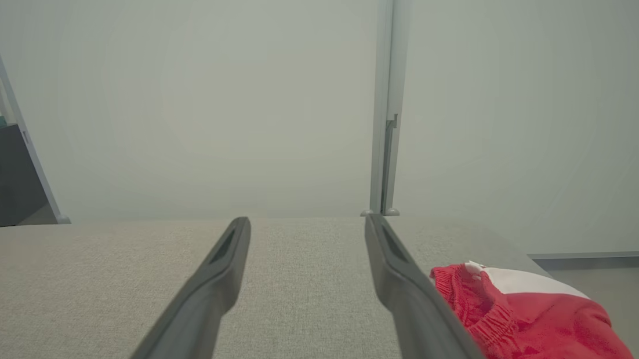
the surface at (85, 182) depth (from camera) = 75.1 centimeters.
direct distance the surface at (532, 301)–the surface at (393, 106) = 52.6 centimeters.
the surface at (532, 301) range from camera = 27.7 centimeters.
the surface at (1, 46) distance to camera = 58.7 centimeters.
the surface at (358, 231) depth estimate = 45.3 centimeters.
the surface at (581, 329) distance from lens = 25.8 centimeters.
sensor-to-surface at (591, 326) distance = 25.7 centimeters.
